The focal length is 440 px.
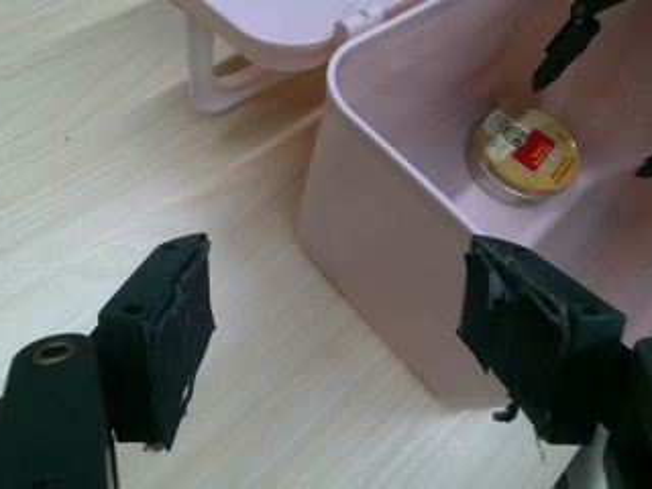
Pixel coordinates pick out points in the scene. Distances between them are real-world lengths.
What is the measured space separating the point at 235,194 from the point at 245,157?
2.9cm

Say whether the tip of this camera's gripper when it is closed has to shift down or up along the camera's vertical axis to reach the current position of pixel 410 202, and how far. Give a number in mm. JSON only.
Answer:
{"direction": "up", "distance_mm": 22}

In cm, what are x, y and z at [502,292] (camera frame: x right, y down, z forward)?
(3.5, 1.0, 9.1)

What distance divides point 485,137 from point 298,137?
126 mm

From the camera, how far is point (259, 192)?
0.280m

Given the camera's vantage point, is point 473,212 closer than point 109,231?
No

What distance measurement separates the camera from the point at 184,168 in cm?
27.8

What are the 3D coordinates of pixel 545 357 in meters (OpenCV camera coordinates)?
(0.037, 0.019, 0.078)

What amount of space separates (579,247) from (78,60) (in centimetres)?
36.9

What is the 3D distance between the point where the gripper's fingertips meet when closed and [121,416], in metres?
0.061

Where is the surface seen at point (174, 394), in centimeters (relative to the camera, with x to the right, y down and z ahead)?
(-2.6, 2.6, 7.5)

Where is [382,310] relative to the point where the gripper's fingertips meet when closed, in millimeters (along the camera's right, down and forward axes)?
(25, 27, 117)

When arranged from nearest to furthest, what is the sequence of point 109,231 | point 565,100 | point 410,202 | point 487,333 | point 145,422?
point 145,422 < point 487,333 < point 410,202 < point 109,231 < point 565,100

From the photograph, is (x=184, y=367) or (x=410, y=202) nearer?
(x=184, y=367)

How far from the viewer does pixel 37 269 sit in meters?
0.232

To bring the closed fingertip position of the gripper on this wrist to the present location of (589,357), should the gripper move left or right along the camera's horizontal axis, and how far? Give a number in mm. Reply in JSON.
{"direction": "right", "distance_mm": 39}

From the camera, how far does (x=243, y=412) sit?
22.3 centimetres

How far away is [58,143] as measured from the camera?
26.7 centimetres

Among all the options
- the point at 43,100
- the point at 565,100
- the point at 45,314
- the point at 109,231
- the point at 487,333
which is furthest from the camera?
the point at 565,100

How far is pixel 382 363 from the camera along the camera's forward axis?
0.815 feet

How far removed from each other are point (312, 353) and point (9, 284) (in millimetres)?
168

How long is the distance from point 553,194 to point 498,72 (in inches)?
3.87

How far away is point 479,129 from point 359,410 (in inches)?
7.91

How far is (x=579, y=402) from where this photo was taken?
0.075 meters

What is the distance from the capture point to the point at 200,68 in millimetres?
240

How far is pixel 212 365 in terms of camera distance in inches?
9.04

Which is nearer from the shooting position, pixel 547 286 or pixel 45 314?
pixel 547 286
